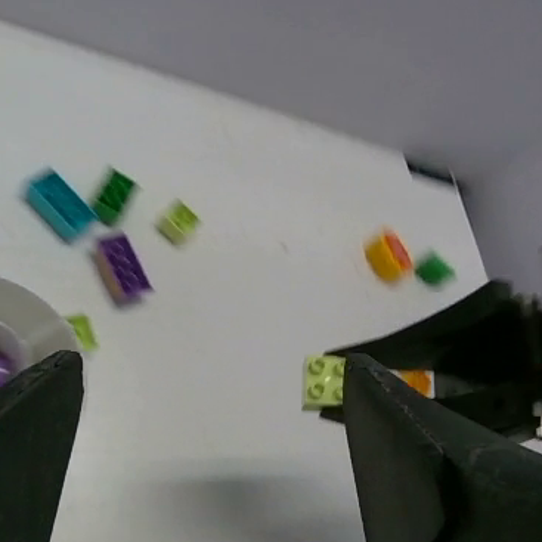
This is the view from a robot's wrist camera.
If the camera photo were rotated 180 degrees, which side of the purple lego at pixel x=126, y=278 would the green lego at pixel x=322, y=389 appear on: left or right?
left
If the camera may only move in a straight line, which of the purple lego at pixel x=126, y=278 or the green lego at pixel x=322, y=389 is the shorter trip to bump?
the green lego
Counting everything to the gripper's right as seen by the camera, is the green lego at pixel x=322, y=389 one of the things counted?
yes
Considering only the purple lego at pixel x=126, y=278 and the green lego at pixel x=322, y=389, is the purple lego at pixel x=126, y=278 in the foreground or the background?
the background
